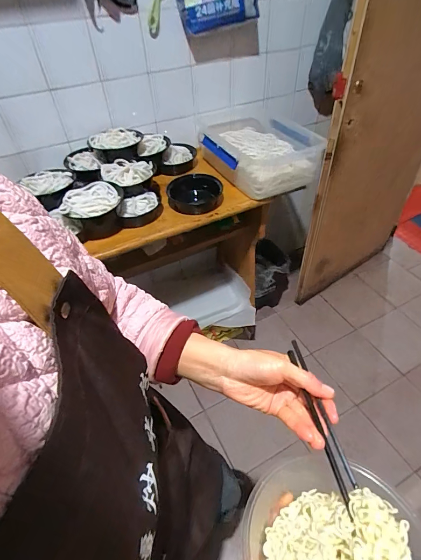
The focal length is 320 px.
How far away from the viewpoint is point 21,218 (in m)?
0.229

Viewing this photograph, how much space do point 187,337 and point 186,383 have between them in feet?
3.752

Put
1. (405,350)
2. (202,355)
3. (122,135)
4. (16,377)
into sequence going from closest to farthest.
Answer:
(16,377), (202,355), (122,135), (405,350)

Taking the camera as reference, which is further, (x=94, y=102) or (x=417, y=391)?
(x=417, y=391)

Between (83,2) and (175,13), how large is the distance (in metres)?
0.261

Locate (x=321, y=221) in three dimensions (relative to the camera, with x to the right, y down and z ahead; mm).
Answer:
(565, -297, 1640)

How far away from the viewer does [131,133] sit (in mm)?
1019

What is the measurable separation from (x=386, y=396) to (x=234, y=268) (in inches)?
36.94

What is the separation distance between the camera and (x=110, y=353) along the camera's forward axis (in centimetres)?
27.3

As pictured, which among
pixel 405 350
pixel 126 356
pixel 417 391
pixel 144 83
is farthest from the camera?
pixel 405 350

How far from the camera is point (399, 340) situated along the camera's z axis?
1.757m

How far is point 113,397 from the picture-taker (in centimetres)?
25.6

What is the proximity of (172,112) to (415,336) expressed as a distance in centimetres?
164.9

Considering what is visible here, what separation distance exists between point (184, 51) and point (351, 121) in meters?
0.622

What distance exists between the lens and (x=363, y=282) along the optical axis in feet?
6.578

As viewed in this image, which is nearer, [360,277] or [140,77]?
[140,77]

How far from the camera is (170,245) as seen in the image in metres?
1.143

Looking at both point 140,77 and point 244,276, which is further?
point 244,276

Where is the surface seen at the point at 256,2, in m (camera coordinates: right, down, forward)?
(0.145, -0.874, 1.013)

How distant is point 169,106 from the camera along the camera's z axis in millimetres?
1187

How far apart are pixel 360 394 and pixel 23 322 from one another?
169.5 cm

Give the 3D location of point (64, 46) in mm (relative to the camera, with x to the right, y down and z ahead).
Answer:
(-421, -675, 930)

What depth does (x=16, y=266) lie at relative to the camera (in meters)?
0.212
